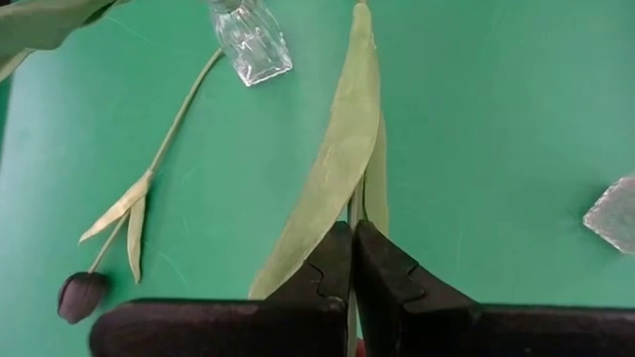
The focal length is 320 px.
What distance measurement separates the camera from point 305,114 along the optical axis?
0.316 m

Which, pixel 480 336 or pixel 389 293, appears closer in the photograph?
pixel 480 336

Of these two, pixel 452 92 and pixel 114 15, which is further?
pixel 114 15

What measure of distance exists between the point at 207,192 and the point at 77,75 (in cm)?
21.3

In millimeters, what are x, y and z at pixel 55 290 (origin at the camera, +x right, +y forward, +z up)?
(-274, 328, -112)

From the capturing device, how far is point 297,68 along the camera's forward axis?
32.3 centimetres

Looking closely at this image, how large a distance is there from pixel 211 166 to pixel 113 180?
110 millimetres

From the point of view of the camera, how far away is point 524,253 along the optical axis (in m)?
0.273

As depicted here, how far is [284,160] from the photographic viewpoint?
31.2 centimetres

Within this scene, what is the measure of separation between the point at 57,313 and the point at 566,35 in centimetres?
56.4

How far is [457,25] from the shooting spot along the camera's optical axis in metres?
0.307

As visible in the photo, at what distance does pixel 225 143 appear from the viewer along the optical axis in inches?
12.73

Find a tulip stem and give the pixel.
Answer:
[356, 205]

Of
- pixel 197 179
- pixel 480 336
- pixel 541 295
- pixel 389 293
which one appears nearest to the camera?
pixel 480 336

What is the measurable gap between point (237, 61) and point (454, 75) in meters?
0.210

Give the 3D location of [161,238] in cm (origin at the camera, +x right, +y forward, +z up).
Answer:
(-15.9, 32.0, -5.7)

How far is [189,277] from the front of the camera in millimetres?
310

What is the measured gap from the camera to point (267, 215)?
0.308m
